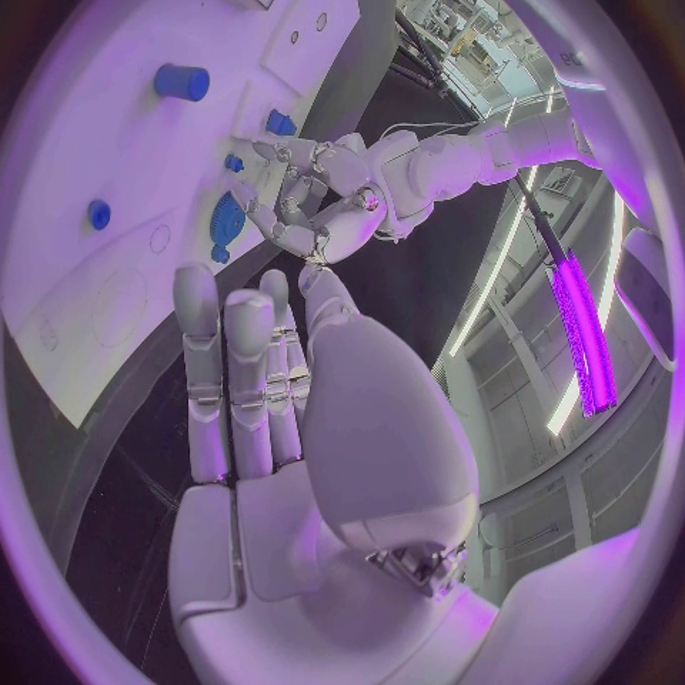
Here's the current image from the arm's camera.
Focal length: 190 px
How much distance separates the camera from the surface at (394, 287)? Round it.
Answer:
100 centimeters
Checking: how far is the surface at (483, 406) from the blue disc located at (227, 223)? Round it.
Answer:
279 centimeters
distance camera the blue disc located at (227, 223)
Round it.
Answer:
20 centimeters
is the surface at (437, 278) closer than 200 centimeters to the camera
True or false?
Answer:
True
